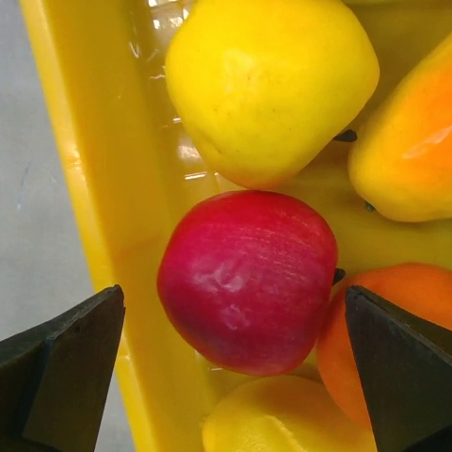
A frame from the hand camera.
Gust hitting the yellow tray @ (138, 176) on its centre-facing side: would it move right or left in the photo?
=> left
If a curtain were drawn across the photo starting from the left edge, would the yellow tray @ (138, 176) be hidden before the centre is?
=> yes
